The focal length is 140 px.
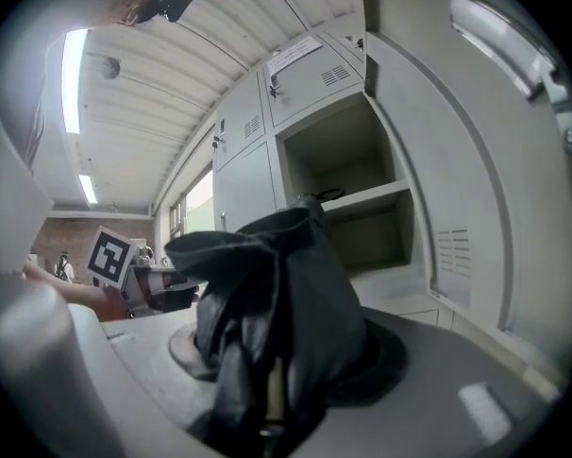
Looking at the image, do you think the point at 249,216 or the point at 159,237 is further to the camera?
the point at 159,237

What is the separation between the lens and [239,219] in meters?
0.411

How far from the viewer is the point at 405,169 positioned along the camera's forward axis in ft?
0.627

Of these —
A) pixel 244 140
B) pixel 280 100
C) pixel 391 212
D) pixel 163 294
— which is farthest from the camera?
pixel 391 212

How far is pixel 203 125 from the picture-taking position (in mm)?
1482

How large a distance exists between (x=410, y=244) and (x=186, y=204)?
360.3 centimetres

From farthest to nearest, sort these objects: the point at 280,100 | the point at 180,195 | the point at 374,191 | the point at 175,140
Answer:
the point at 180,195 > the point at 175,140 > the point at 280,100 > the point at 374,191

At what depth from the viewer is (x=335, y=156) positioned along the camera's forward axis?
20.29 inches

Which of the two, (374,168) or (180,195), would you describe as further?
(180,195)

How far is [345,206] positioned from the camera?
311 mm

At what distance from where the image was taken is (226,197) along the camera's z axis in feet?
1.499

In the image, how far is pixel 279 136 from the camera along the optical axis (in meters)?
0.351

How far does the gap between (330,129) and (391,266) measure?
0.467 meters

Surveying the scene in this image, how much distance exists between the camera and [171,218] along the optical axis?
324.1 centimetres

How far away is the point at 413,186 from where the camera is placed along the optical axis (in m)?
0.183

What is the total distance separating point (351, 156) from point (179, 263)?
25.82 inches

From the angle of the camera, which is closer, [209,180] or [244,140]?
[244,140]

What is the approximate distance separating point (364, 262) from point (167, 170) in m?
3.587

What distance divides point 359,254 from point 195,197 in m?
2.941

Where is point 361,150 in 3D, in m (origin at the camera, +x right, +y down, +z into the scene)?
(0.305, -0.316, 0.493)

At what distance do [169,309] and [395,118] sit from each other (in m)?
0.496

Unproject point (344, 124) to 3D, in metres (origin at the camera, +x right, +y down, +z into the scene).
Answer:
(0.167, -0.298, 0.335)

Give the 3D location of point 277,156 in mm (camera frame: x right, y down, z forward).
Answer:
(-23, -186, 341)
